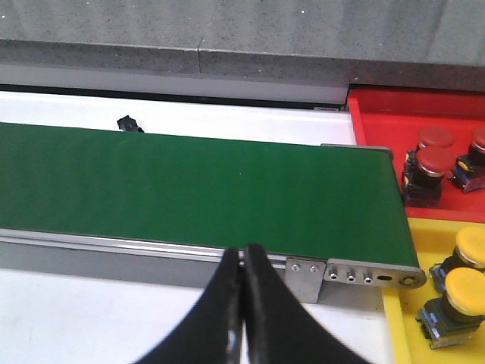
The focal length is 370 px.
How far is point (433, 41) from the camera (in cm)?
55.3
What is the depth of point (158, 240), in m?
0.326
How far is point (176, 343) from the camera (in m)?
0.066
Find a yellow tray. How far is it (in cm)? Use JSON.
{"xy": [433, 235], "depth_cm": 38.9}
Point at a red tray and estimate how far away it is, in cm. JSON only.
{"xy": [388, 115], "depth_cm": 57.3}
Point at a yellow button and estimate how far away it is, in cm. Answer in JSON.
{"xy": [465, 282], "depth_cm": 28.8}
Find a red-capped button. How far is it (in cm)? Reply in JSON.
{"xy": [435, 136], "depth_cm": 42.1}
